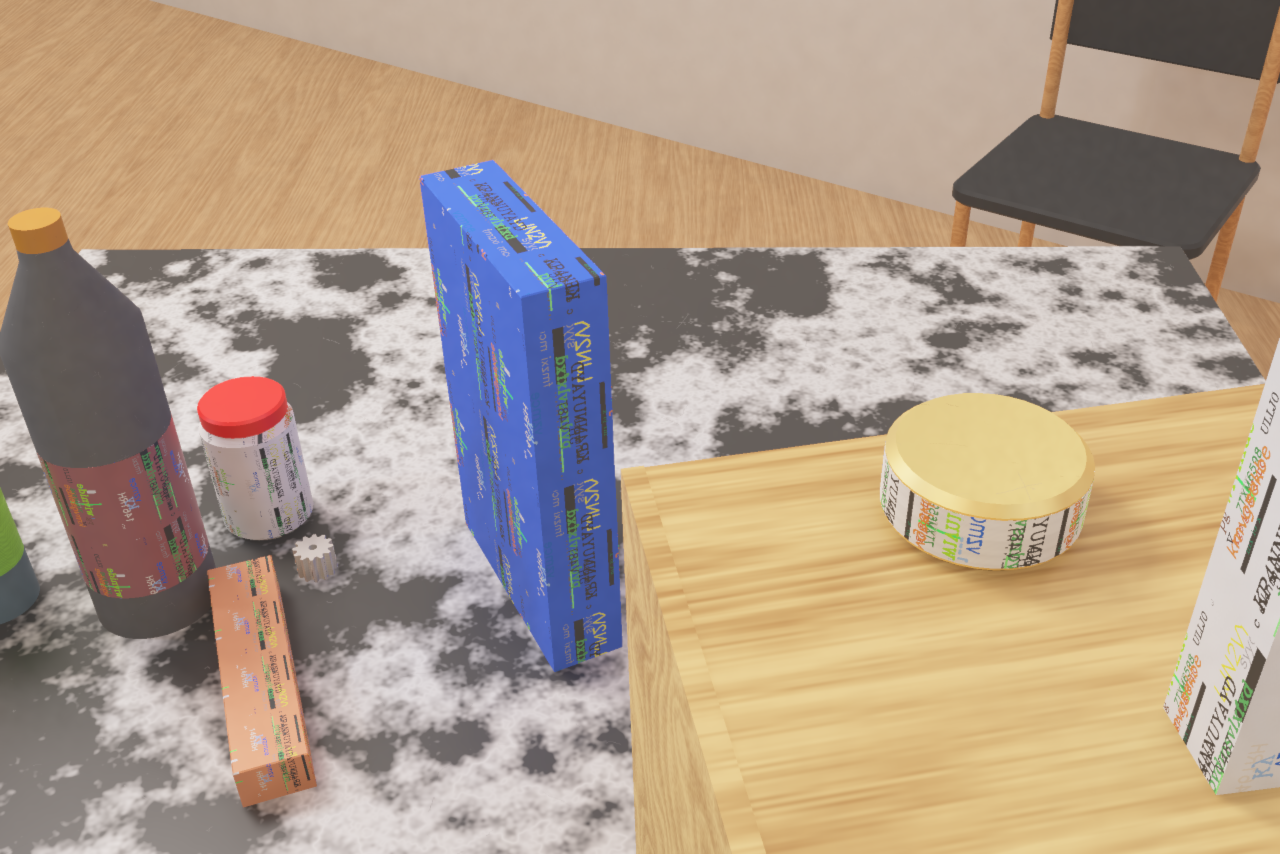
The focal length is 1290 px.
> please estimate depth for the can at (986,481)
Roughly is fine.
~0.52 m.
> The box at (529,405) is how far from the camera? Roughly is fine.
~0.76 m.
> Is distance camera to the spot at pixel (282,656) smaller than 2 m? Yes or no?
Yes.
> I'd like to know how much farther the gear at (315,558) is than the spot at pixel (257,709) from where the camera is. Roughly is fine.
~0.13 m.
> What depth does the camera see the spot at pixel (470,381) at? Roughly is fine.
~0.87 m.
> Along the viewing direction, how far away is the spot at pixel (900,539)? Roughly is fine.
~0.54 m.
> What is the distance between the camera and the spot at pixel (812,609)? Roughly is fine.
~0.51 m.
